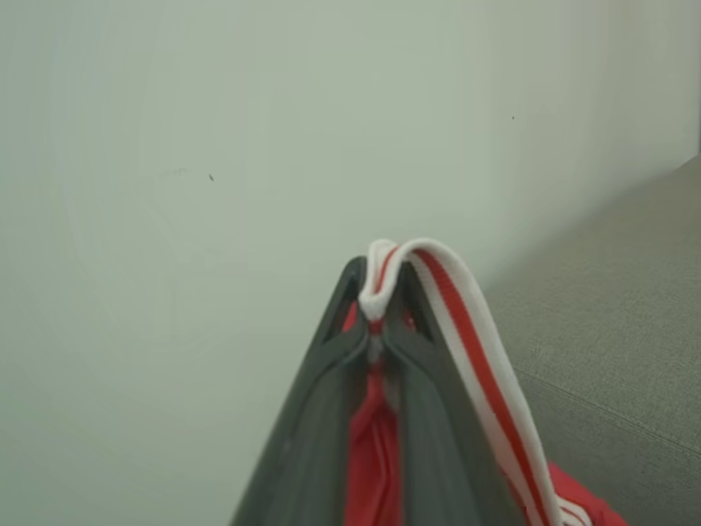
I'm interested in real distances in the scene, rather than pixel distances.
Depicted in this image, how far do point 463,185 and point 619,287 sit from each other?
308 mm

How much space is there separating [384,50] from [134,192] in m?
0.388

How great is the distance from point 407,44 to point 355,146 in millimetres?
173

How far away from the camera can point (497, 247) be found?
889mm

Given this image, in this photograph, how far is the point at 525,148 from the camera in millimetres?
873

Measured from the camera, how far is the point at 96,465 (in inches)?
21.65

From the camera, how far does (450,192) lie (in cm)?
78.9

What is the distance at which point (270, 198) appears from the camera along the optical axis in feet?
1.995

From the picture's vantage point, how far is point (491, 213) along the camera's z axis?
0.857 meters

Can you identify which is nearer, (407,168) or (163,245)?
(163,245)

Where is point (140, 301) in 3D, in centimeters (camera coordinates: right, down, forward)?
(-23.8, 4.4, 54.5)

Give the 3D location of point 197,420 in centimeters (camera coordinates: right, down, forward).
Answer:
(-19.5, 20.3, 61.2)

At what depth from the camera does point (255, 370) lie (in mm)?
646

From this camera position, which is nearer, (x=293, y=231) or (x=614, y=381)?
(x=614, y=381)

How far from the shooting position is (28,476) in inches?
20.11

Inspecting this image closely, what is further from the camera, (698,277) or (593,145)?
(593,145)

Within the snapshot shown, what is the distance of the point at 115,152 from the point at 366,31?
0.363 meters

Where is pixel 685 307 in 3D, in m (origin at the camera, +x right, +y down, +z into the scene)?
(0.402, 0.053, 0.531)

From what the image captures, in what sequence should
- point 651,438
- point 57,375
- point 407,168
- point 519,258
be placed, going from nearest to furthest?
point 651,438
point 57,375
point 407,168
point 519,258

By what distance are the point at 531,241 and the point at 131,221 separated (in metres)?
0.747

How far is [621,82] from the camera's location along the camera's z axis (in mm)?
1019

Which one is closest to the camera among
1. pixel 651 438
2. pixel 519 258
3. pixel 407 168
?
pixel 651 438

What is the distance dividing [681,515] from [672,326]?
20.3 cm
